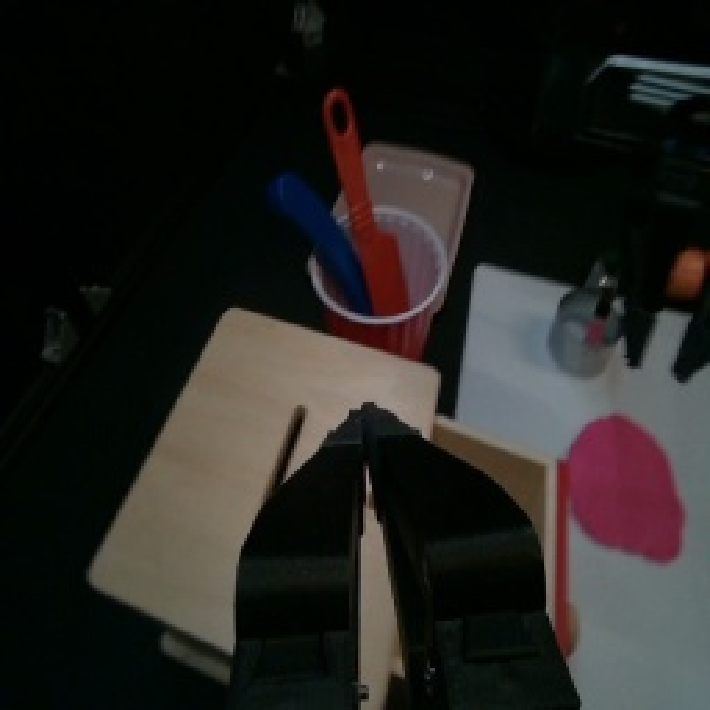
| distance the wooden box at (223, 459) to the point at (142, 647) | 0.154 m |
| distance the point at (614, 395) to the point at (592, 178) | 0.308 m |
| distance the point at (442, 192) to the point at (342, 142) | 0.307 m |
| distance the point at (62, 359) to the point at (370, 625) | 0.388 m |
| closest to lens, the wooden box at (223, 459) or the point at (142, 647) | The wooden box at (223, 459) |
